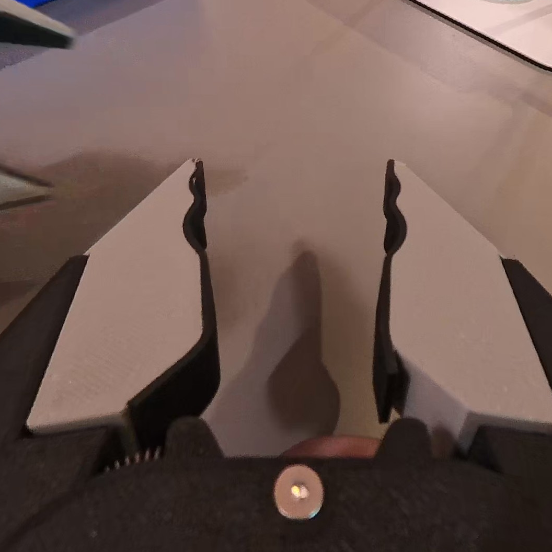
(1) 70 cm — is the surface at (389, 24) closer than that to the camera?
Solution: yes
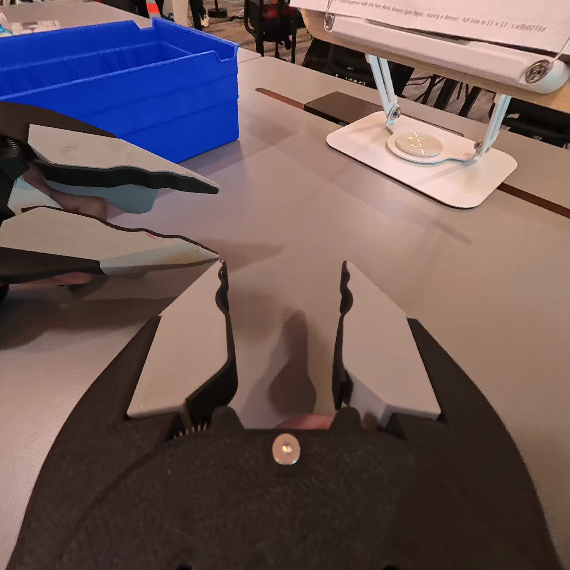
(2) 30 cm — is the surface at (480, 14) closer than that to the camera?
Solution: yes
